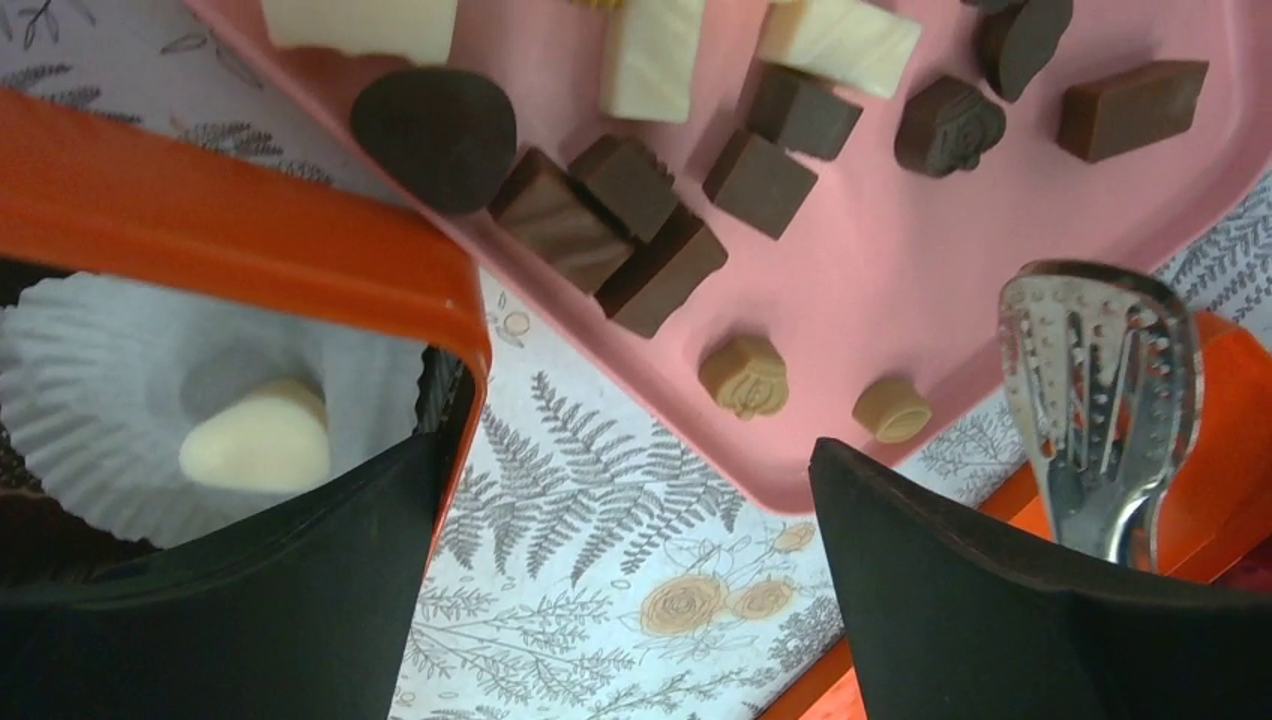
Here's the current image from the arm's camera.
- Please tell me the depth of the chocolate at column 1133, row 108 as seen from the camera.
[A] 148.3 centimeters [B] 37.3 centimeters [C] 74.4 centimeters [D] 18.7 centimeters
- D
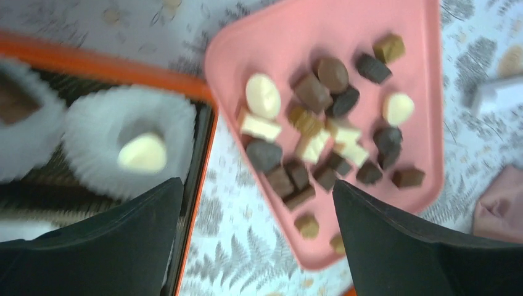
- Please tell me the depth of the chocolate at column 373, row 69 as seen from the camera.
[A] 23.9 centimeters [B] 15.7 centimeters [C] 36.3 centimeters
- A
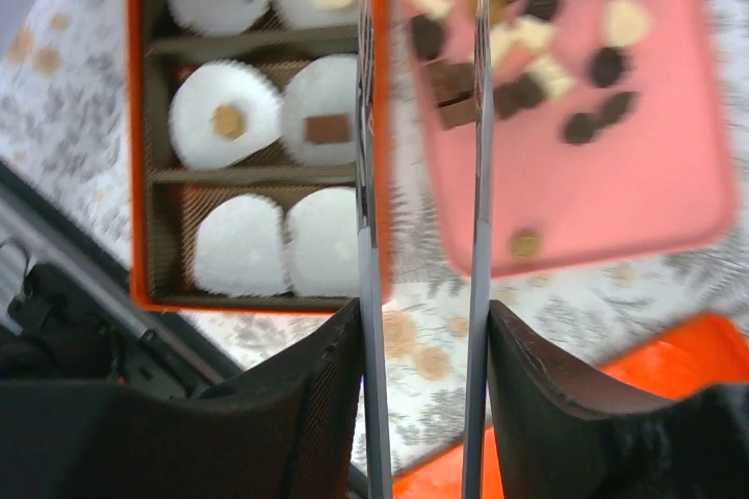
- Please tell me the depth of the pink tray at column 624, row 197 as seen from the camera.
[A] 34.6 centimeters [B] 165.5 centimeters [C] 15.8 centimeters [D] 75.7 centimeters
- A
